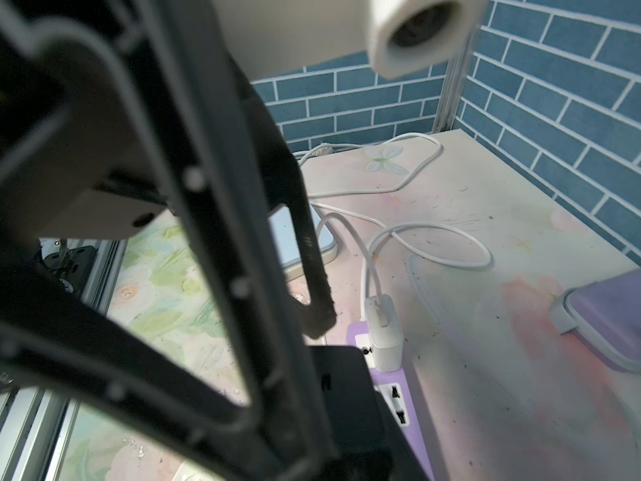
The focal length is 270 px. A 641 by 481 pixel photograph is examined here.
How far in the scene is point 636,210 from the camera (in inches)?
14.43

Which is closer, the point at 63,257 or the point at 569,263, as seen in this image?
the point at 569,263

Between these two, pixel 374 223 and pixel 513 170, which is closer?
pixel 374 223

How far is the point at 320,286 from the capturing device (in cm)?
12.5

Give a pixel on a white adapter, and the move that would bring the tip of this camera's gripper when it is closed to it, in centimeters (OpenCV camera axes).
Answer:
[383, 333], offset (5.3, 1.9, 13.1)

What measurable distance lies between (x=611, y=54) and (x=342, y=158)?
404 mm

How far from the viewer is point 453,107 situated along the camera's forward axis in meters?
0.628

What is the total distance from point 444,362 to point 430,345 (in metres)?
0.022

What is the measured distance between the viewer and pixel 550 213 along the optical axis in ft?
1.469

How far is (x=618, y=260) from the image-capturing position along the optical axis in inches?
14.96

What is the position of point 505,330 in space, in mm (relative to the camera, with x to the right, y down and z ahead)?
(218, 99, 316)

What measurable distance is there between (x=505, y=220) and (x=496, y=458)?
1.068ft

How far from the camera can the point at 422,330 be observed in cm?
32.0

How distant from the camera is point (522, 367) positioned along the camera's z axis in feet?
0.945

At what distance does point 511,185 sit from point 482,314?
0.286m

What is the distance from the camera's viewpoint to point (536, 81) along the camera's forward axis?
452mm

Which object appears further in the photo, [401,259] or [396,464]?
[401,259]

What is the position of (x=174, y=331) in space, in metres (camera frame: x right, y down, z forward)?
(-0.183, 0.107, 0.334)
